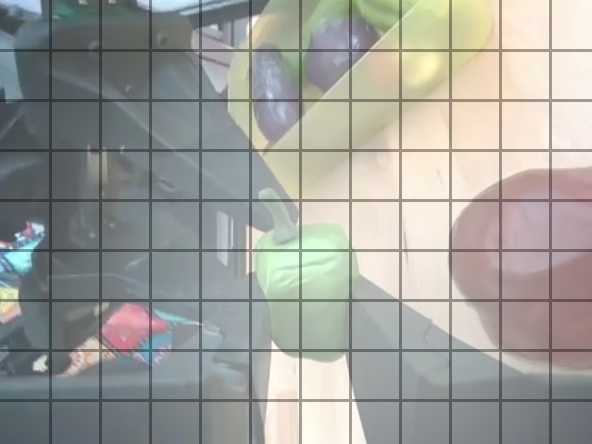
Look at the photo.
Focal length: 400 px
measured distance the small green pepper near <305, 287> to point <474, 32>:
24 cm
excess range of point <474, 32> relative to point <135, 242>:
9 cm
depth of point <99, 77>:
11 cm
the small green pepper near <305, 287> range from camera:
9 cm
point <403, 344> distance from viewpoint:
7 cm
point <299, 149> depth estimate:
33 cm
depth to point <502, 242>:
15 cm
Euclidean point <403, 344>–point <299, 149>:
28 cm
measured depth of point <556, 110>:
21 cm
